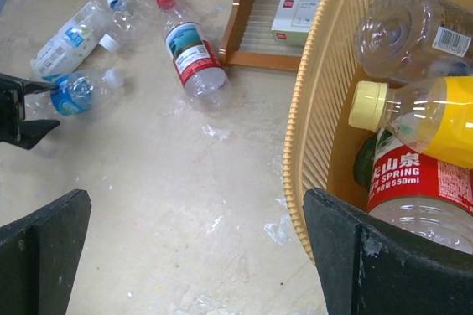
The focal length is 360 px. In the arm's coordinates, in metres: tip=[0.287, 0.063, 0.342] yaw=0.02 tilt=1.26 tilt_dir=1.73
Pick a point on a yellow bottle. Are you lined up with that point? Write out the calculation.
Yellow bottle: at (470, 121)
Where the gripper would land if it went straight down: (309, 252)
Offset right in the image ~ 0.124 m
Offset up in the image ~ 0.047 m
Image right, in the arm's axes = (cos(yaw), sin(yaw)) = (cos(0.02), sin(0.02)) = (1.000, 0.020)
Image up, in the arm's axes = (-sin(yaw), cos(yaw)) = (-0.020, 1.000)
Move = offset right * image right + offset up * image up = 0.124 * (1.000, 0.020) + 0.047 * (-0.020, 1.000) = (0.123, 0.049) m
New position = tip + move = (0.287, 0.063) + (0.123, 0.049) = (0.410, 0.112) m
Distance to move = sqrt(0.123**2 + 0.049**2) = 0.132 m
Lined up (within 0.02 m)? 0.132 >= 0.02, so no
